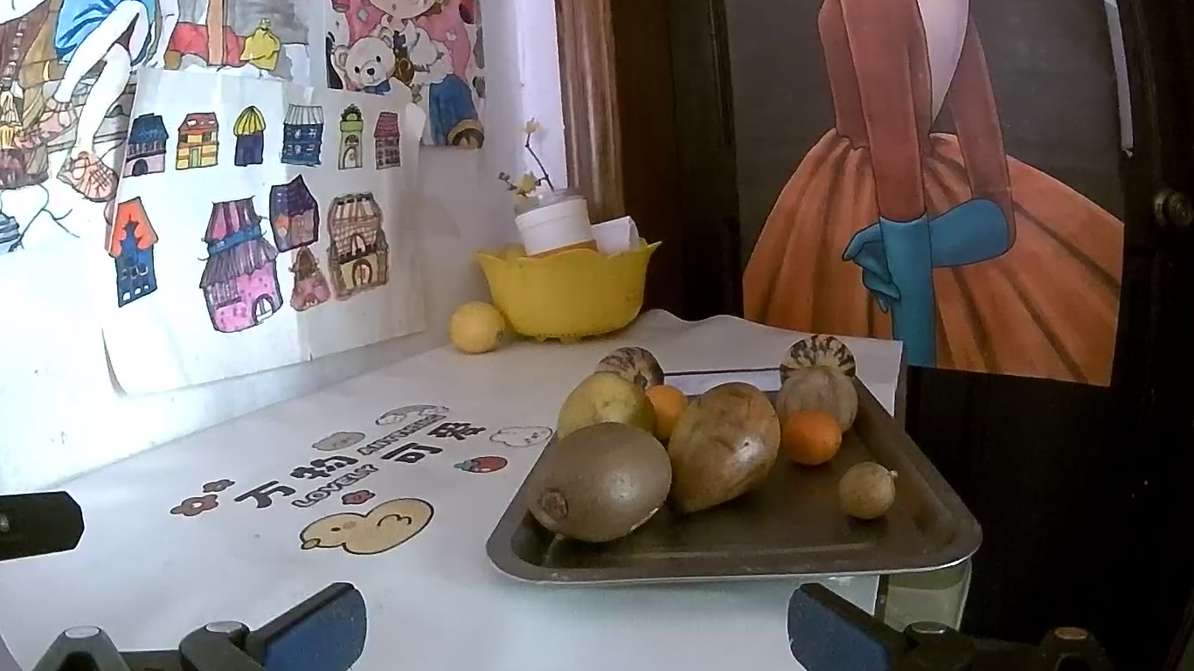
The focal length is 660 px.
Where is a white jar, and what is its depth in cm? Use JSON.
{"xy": [550, 225], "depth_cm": 69.5}
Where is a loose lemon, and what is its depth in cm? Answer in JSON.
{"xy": [475, 327], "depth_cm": 68.6}
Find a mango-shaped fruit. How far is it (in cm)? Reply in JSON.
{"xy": [722, 447], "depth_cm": 30.1}
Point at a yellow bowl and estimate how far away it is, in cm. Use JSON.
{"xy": [564, 290], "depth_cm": 67.9}
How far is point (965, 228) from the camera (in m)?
0.780
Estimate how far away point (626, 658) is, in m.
0.215
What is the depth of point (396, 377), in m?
0.625
